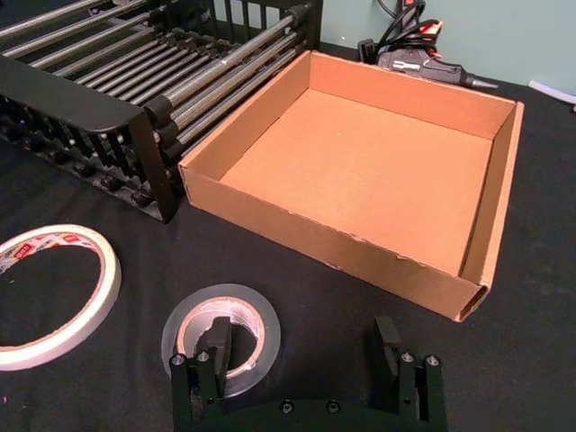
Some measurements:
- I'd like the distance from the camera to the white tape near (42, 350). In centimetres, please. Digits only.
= 18.4
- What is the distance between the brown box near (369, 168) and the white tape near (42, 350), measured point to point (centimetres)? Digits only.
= 25.0
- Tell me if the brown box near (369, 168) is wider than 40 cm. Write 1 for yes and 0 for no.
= 0
